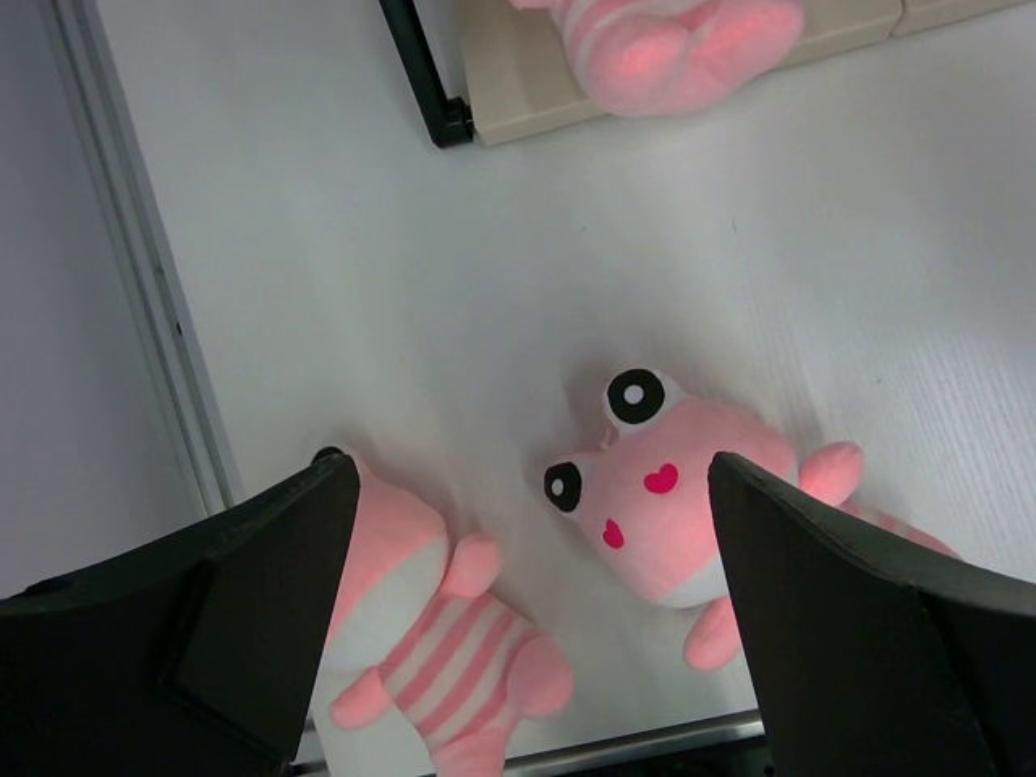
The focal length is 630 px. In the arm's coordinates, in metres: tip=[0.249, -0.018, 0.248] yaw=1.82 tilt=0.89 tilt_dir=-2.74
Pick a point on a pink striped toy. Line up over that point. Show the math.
Pink striped toy: pixel (429, 643)
Where the gripper would land: (606, 424)
Gap right in the picture ≈ -0.090 m
Gap up in the picture ≈ -0.114 m
Picture right, in the arm's axes = (cos(yaw), sin(yaw)) = (cos(1.82), sin(1.82)) = (-0.247, 0.969)
Picture up, in the arm's axes = (-sin(yaw), cos(yaw)) = (-0.969, -0.247)
Move = gap right × picture right + gap up × picture up = -0.090 × (-0.247, 0.969) + (-0.114) × (-0.969, -0.247) = (0.133, -0.059) m
Target = tip + move = (0.249, -0.018) + (0.133, -0.059) = (0.382, -0.077) m
Distance to move = √(0.133² + (-0.059)²) = 0.145 m
Lined up before the move (within 0.02 m)? 0.145 ≥ 0.02, so no
